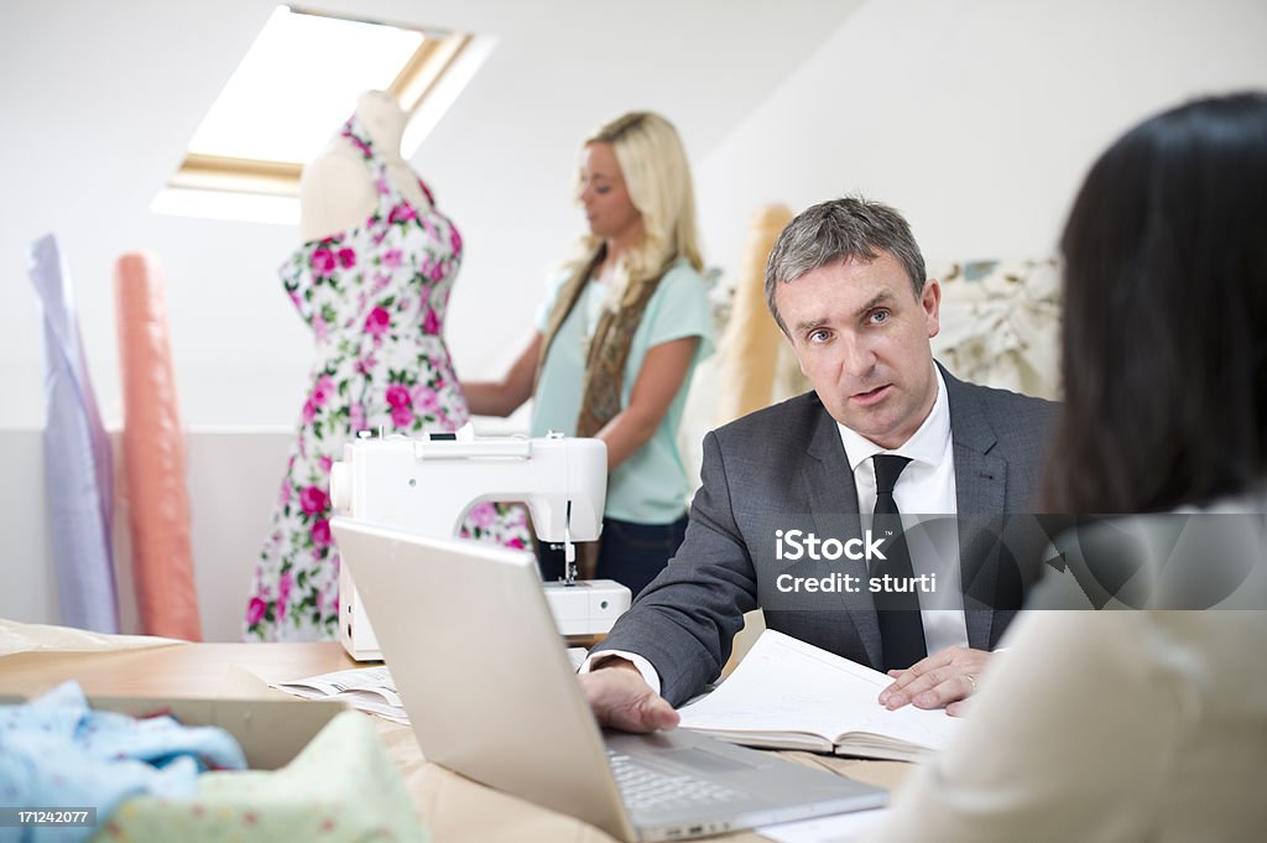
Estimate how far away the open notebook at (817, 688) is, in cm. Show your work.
Endpoints: (679, 711), (957, 721)
Physical span ≈ 28.1 cm
Span in the image = sqrt((957 - 679)^2 + (721 - 711)^2) = 278 px
Focal length ≈ 1160 px
Distance from the camera = focal length * physical span / span in the image = 1160 * 28.1 / 278 = 117.3 cm
